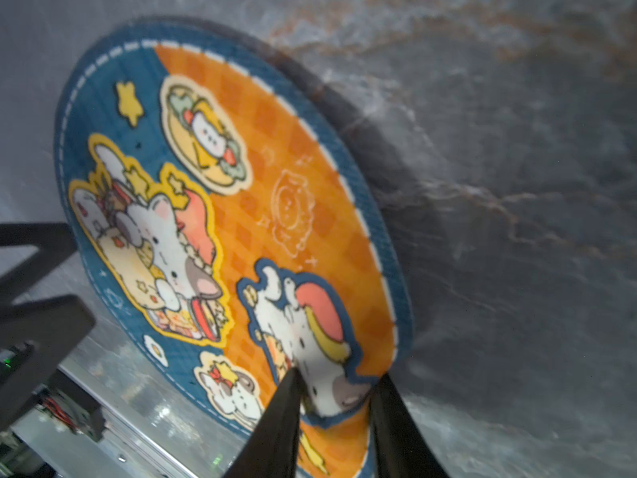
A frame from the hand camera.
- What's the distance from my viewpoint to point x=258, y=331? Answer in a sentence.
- That's 10.0cm.
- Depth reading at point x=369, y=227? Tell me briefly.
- Looks like 6.4cm.
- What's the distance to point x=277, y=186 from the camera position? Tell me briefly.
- 7.1cm from the camera.
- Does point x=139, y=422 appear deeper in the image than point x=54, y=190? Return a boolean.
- true
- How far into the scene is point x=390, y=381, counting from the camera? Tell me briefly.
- 8.5cm or so.
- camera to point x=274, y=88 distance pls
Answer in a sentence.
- The camera is 6.3cm from point x=274, y=88.
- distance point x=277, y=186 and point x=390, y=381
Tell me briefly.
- ~6.7cm
